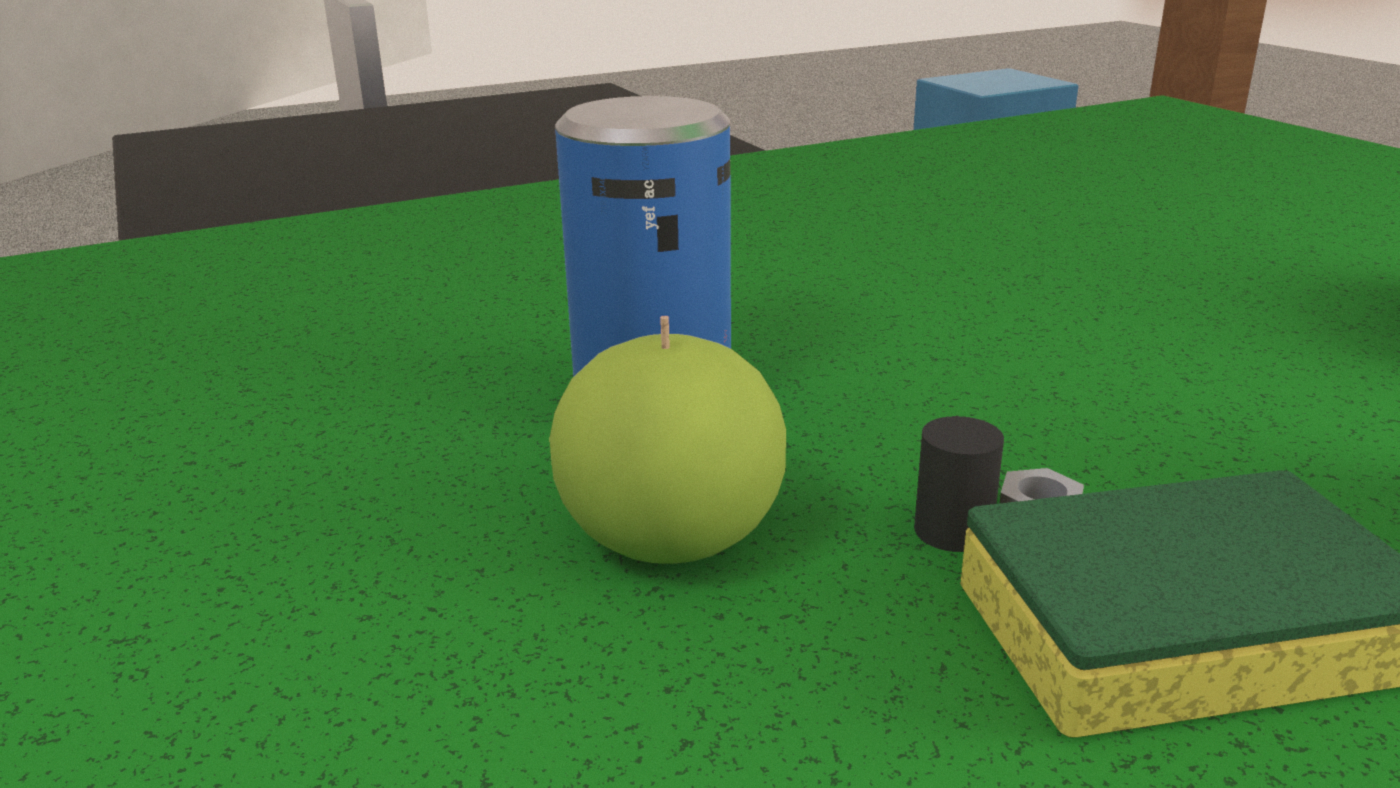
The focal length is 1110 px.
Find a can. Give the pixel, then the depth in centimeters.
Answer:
(645,220), 40.3 centimeters

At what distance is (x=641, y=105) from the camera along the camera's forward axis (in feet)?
1.406

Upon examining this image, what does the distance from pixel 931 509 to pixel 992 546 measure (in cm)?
4.6

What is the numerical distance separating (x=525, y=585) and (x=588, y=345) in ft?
0.374

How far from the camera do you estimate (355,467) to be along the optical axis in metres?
0.426

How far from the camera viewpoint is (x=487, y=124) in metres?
1.624

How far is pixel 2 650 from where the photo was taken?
331 millimetres

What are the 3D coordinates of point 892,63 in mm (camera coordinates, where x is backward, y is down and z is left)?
(-4955, -1474, -858)

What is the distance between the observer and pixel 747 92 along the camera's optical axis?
14.511 feet

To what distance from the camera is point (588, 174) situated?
40.2 cm

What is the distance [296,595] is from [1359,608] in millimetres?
307

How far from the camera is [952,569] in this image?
36.0 cm

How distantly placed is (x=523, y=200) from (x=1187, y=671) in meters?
0.559

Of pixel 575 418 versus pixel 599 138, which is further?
pixel 599 138

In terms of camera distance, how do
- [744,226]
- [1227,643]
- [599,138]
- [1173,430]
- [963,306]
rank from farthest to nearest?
[744,226]
[963,306]
[1173,430]
[599,138]
[1227,643]

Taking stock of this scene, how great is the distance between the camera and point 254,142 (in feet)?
5.069

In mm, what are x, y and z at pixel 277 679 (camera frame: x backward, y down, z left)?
(-317, 81, 121)

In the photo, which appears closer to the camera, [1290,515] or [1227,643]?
[1227,643]
